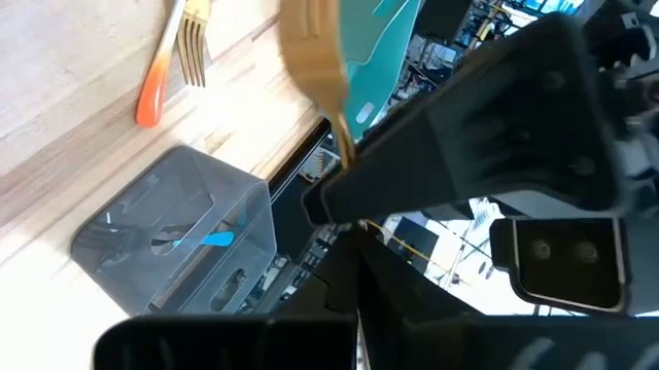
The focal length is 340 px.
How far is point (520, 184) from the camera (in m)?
0.101
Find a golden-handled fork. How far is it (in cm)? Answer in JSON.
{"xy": [188, 41], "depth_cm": 23.7}
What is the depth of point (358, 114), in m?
0.554
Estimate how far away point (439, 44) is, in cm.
444.8
